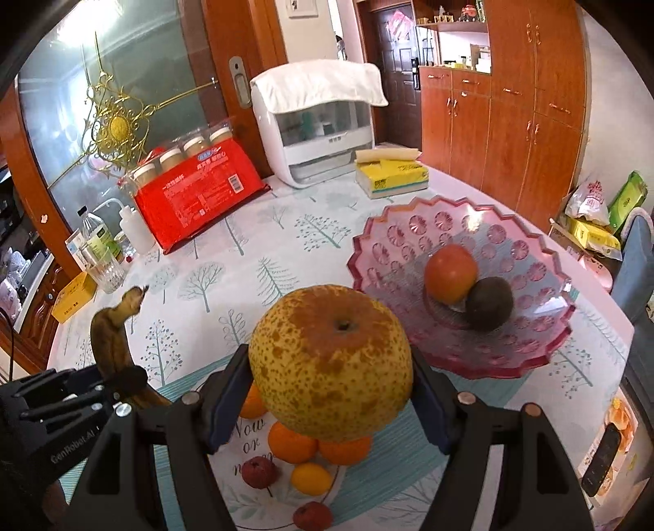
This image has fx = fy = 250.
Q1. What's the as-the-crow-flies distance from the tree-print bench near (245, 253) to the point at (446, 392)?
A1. Around 402 mm.

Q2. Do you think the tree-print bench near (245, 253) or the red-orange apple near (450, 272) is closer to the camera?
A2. The red-orange apple is closer.

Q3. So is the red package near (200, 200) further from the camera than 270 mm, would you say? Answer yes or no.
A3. yes

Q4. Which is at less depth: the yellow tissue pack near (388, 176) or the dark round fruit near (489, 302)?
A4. The dark round fruit is closer to the camera.

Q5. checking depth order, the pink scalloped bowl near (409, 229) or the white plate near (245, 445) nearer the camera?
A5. Closer: the white plate

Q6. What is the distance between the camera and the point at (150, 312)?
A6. Roughly 359 mm.

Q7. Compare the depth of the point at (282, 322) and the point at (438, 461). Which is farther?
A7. The point at (438, 461) is the farther one.

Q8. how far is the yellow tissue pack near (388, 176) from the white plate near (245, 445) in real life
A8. Around 490 mm, point to point.

